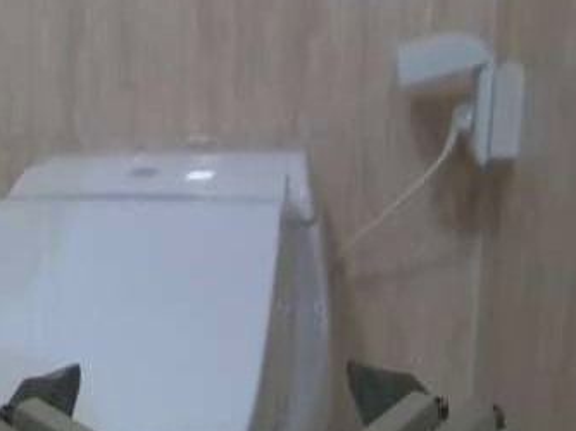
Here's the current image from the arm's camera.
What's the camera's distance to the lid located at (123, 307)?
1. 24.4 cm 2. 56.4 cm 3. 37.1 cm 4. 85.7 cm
2.
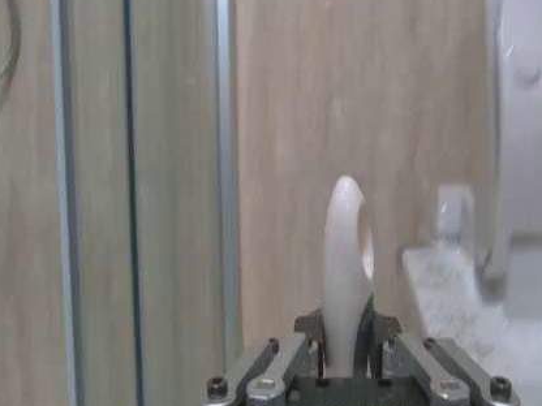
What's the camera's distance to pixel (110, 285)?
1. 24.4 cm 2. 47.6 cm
2.
